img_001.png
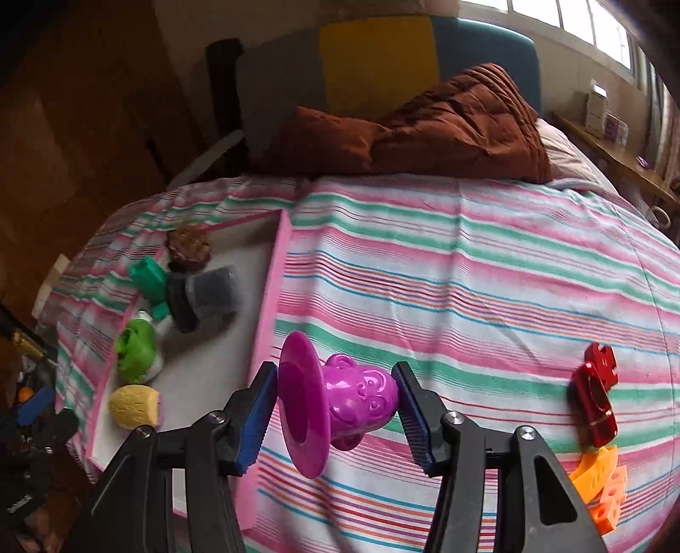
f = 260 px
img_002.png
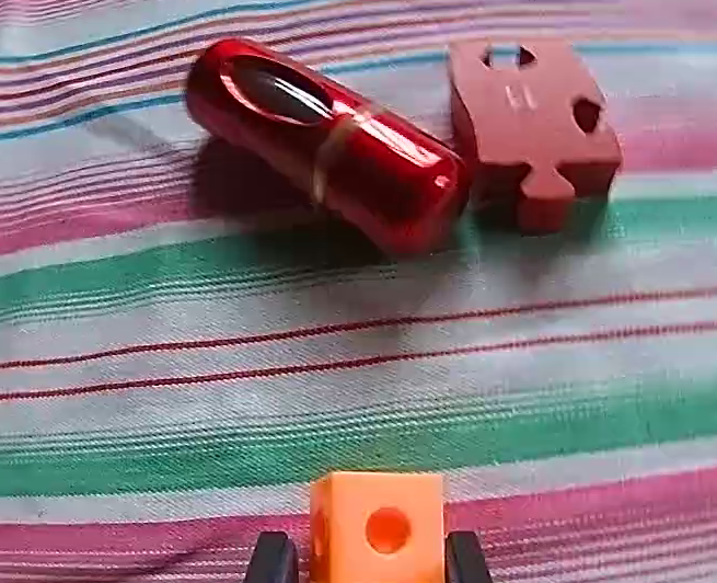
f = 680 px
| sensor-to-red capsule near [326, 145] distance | 0.13 m |
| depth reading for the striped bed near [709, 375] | 0.13 m |
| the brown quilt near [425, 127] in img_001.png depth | 0.30 m |
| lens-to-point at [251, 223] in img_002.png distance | 0.15 m |
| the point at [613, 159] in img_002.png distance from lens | 0.14 m |
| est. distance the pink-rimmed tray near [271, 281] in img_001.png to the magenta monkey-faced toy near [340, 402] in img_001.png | 0.15 m |
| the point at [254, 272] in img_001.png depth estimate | 0.26 m |
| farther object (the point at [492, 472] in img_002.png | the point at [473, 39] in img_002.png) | the point at [473, 39] in img_002.png |
